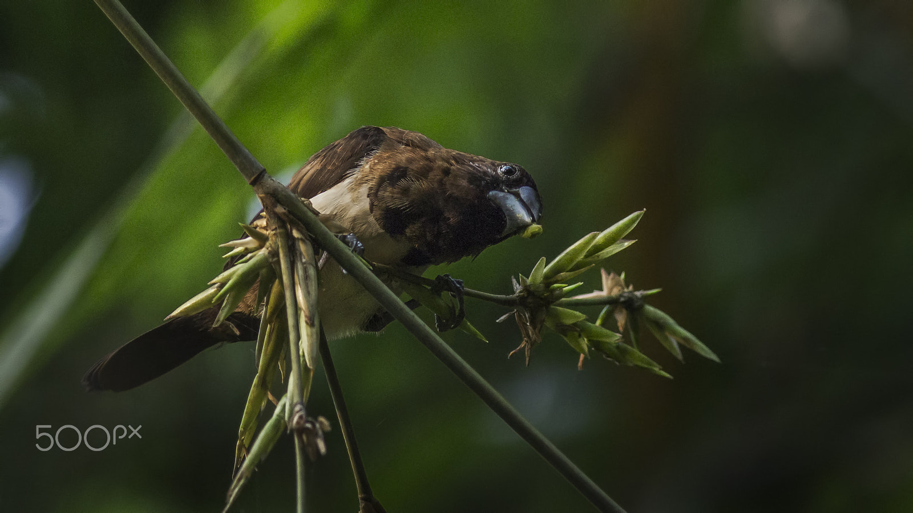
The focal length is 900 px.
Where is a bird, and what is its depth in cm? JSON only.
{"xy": [382, 217], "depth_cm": 19.9}
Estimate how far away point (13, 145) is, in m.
0.186
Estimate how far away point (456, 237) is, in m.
0.198
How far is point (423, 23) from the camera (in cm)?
21.5
